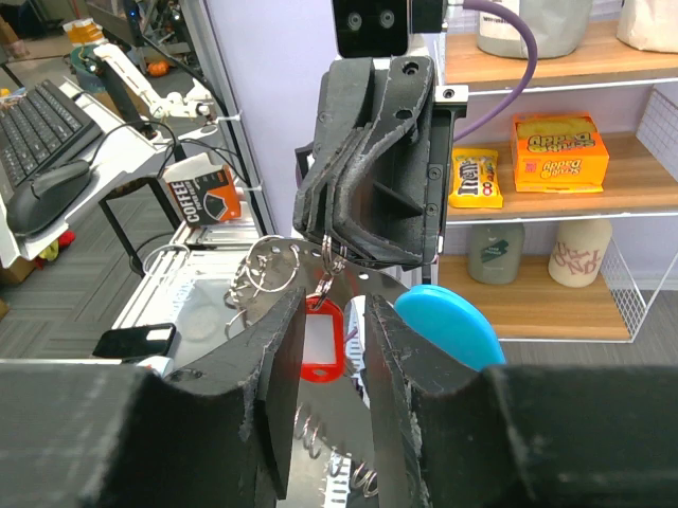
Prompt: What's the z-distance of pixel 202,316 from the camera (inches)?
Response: Somewhere near 31.0 inches.

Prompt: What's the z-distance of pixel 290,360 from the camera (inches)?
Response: Somewhere near 4.3 inches.

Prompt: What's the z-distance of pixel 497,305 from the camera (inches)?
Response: Somewhere near 27.8 inches.

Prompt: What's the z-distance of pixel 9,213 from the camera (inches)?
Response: Somewhere near 17.1 inches.

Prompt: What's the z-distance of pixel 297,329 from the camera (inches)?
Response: Somewhere near 4.8 inches.

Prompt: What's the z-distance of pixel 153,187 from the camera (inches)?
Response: Somewhere near 69.2 inches.

